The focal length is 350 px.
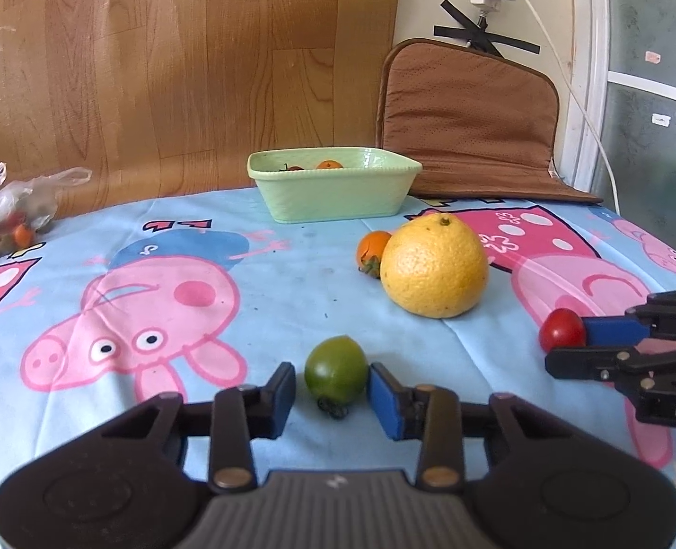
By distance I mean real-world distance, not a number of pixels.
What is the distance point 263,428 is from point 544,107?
0.718m

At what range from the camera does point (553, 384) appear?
0.160 metres

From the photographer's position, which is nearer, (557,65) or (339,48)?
(339,48)

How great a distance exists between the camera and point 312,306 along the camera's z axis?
220 millimetres

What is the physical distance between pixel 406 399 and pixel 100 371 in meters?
0.163

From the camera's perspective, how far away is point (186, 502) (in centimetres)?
4.7

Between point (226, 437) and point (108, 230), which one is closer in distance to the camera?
point (226, 437)

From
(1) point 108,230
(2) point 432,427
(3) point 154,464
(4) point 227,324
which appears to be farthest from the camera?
(1) point 108,230

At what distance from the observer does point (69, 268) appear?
0.263m

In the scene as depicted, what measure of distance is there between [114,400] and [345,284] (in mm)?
163

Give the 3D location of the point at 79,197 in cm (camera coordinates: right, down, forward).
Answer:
(-38.7, -12.0, 41.7)

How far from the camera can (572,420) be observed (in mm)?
139

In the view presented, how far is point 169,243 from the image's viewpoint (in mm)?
303

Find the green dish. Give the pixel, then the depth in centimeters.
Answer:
(335,187), 31.9 centimeters

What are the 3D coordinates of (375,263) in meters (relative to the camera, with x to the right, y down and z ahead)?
(0.025, -0.008, 0.237)

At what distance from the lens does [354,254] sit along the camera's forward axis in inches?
11.11

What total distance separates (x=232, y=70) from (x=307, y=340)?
419mm

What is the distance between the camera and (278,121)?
1.600 ft
